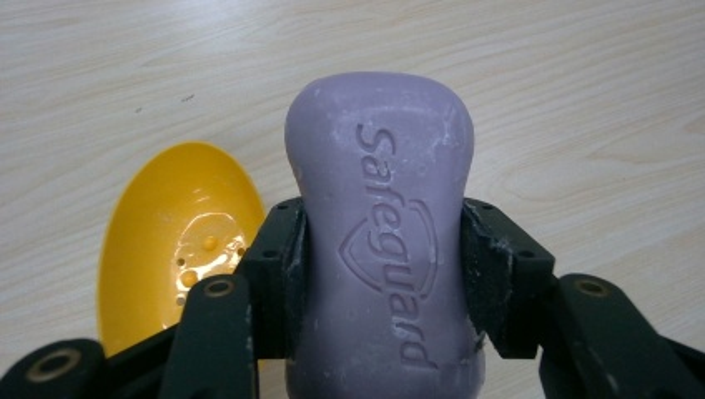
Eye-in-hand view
> farther from camera: pixel x=507, y=310 or the yellow oval soap dish near x=178, y=241? Tell me briefly.
Probably the yellow oval soap dish near x=178, y=241.
> How far apart, point to point, are the yellow oval soap dish near x=178, y=241 and pixel x=261, y=158 (cm)? Tell me briefly.
I'd say 8 centimetres.
> what is distance of pixel x=345, y=130 to the camera
Answer in cm. Tell me briefly.
That's 8 centimetres.
> Is it more than 11 centimetres from the camera to pixel x=261, y=158?
Yes.
> Less than 60 centimetres between the lens and pixel x=562, y=180?
Yes.
